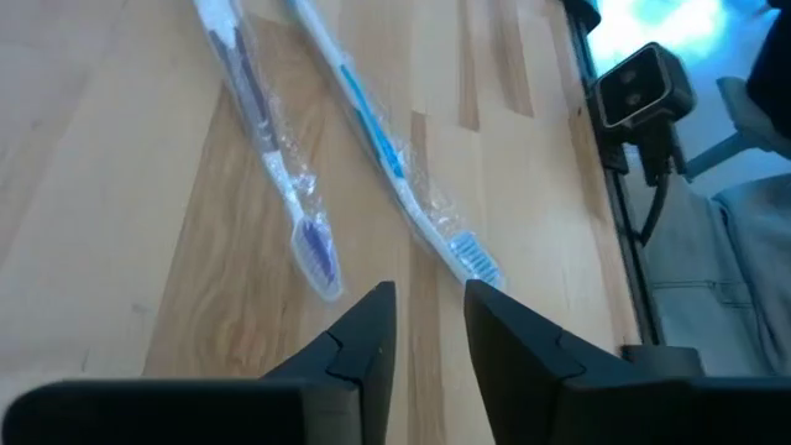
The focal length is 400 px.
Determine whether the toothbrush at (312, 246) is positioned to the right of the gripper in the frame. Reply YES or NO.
NO
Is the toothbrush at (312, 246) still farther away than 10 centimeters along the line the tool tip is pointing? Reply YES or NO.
NO
